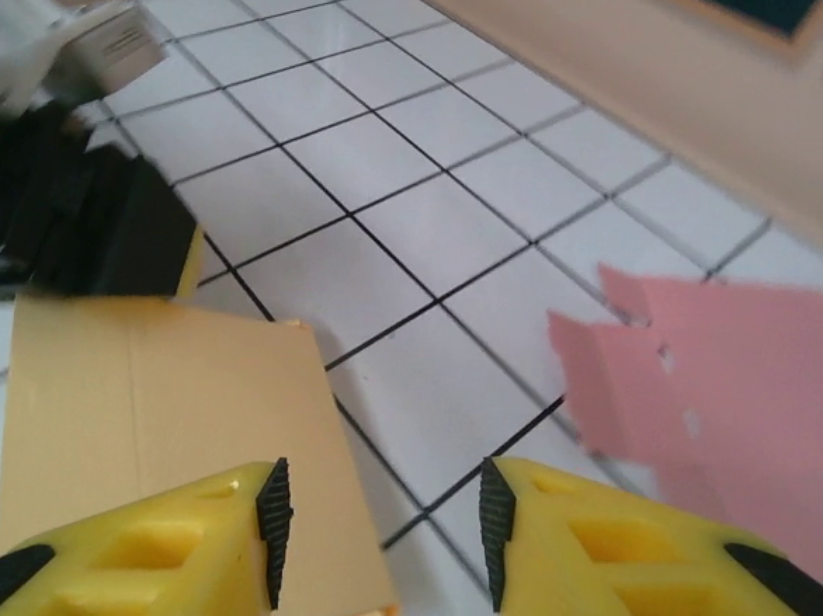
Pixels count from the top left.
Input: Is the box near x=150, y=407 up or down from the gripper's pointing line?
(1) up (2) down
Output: (2) down
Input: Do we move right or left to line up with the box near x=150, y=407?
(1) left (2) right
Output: (1) left
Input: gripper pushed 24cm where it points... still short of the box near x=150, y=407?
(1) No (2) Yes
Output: (1) No
